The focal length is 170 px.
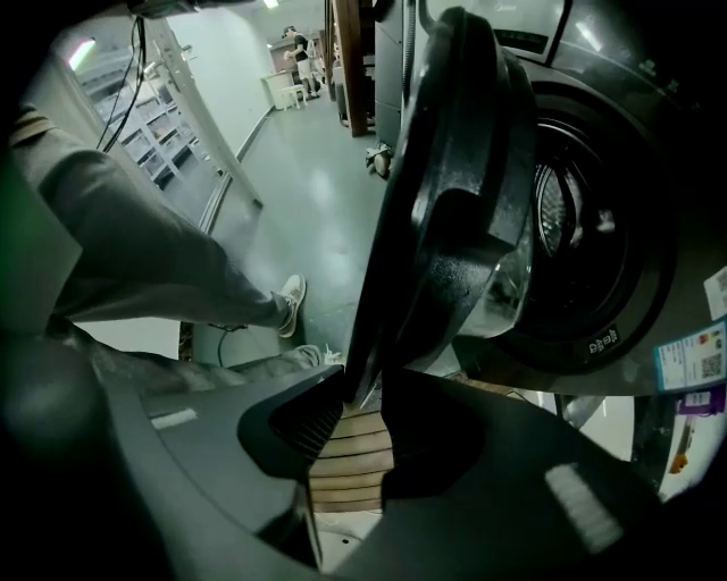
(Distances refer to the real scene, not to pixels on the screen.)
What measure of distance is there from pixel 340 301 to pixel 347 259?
20.3 cm

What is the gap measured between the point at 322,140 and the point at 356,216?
1136 mm

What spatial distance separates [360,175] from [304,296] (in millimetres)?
868

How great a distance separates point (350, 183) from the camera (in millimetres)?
1004

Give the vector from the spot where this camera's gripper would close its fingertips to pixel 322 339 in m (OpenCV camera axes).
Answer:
(-0.159, 0.177, 0.554)

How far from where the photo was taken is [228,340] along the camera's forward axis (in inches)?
26.34

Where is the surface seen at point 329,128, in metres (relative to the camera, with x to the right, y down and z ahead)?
(-0.353, -1.638, 1.436)

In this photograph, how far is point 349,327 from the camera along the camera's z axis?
2.200ft

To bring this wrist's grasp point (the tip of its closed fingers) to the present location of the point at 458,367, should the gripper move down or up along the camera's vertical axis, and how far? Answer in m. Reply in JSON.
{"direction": "down", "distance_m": 0.261}

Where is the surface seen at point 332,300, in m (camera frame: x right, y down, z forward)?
(-0.132, 0.073, 0.720)

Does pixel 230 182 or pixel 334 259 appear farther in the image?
pixel 230 182

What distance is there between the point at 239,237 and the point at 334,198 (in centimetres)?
63.0

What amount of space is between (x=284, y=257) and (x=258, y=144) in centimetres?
181.2

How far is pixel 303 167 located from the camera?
1.130m

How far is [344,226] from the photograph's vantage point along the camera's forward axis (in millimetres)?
865

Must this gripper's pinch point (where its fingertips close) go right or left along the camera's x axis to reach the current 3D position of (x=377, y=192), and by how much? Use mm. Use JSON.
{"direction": "right", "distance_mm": 93}

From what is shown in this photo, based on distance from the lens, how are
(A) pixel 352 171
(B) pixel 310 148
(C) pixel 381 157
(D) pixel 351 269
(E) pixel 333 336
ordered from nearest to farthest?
(E) pixel 333 336 → (D) pixel 351 269 → (C) pixel 381 157 → (A) pixel 352 171 → (B) pixel 310 148

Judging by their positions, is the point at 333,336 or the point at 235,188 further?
the point at 235,188

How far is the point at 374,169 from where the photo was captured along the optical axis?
1.049m

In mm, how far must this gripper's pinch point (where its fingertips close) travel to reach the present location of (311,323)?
627

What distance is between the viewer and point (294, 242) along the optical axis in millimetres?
848

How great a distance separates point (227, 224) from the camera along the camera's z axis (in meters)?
0.946

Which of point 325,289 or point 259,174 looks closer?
point 325,289

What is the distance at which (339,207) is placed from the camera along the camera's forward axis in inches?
36.39

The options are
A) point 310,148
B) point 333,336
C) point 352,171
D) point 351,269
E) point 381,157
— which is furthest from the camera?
point 310,148

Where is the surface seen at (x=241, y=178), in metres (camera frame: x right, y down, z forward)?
(-0.718, -0.616, 0.792)

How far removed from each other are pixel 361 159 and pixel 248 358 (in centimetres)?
143.2
